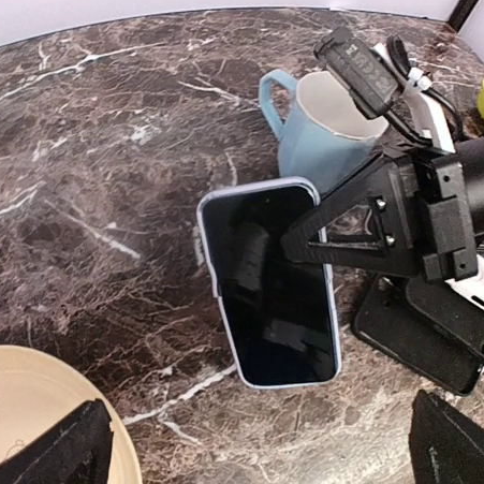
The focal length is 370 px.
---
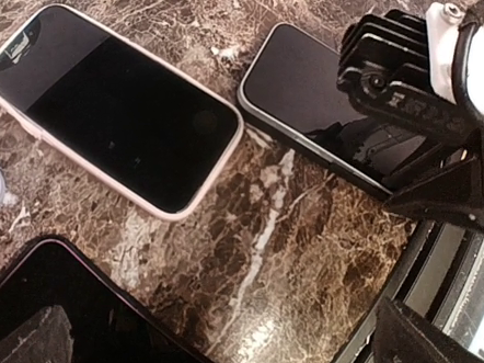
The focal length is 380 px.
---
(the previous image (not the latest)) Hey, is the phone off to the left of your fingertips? No.
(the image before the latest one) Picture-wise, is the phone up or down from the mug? Down.
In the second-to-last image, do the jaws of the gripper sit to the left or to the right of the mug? Left.
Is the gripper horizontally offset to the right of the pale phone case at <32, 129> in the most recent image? Yes.
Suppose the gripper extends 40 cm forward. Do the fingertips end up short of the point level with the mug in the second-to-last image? No.
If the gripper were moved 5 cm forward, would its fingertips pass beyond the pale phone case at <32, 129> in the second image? No.
